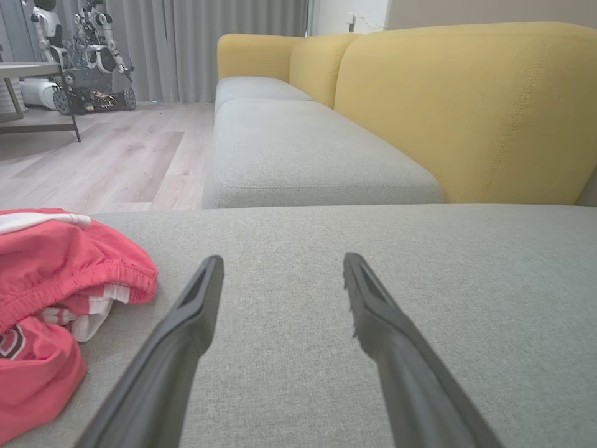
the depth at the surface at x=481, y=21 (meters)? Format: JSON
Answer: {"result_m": 1.093}
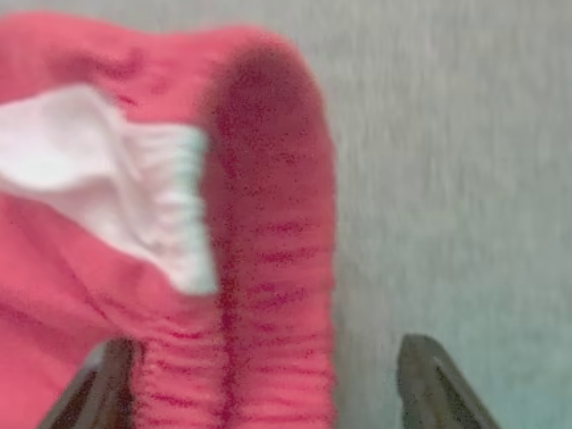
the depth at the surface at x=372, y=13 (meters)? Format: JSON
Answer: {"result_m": 0.170}
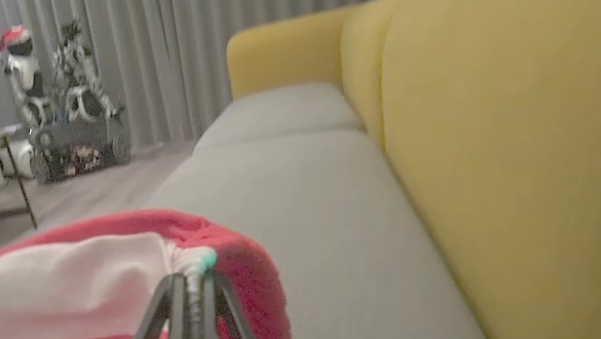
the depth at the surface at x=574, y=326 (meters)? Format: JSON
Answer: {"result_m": 0.401}
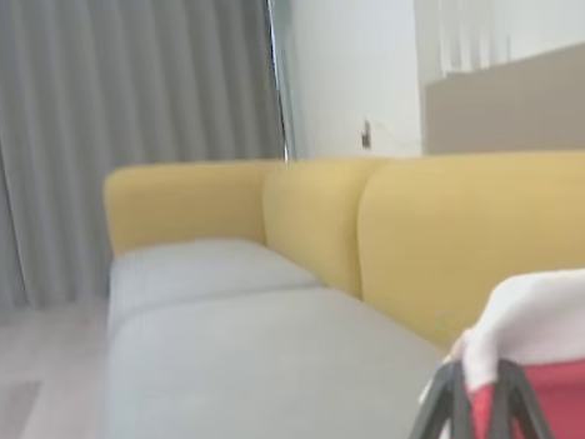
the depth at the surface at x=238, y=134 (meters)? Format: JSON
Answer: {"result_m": 3.837}
